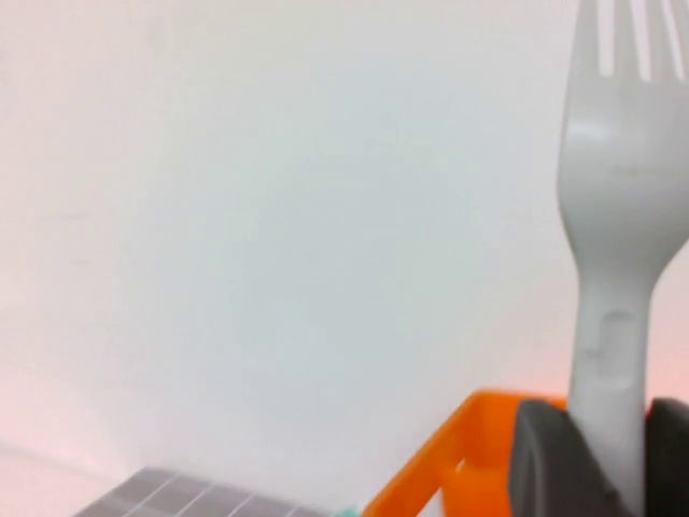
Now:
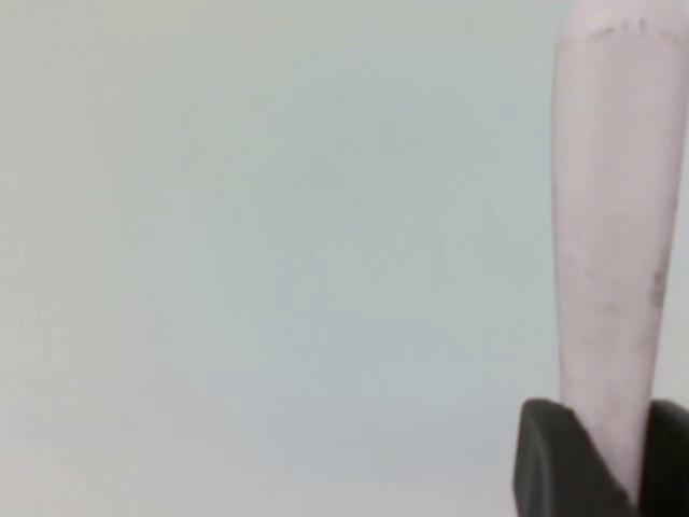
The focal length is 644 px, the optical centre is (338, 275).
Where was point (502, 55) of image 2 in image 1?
out of view
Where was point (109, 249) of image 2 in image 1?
[115, 98]
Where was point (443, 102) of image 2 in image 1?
out of view
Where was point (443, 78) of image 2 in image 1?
out of view
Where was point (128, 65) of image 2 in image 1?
out of view
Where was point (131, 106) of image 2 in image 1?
out of view
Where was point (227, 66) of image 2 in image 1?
out of view
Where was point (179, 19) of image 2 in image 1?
out of view
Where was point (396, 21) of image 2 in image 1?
out of view
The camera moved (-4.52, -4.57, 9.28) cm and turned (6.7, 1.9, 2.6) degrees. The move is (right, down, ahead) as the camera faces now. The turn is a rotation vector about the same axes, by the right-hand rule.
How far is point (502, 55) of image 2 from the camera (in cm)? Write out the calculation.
In image 1: out of view, so can't triangulate
Depth ≈ 29.9 cm
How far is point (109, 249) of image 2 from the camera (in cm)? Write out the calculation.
In image 1: (115, 98)
Lens distortion: small
Without the rotation = (115, 98) rotated by (-6.7, -1.9, -2.6) degrees = (90, 186)
Parallax in y = 186 − 249 = -63 px
Pixels from centre = 186 − 275 = -89 px
Depth = (focal length × move down − pixels from centre × move ahead) ÷ parallax = (644 × (-4.57) − (-89) × 9.28) ÷ (-63) = (-2943.08 − (-825.92)) ÷ (-63) = -2117.16 ÷ (-63) = 33.6 cm
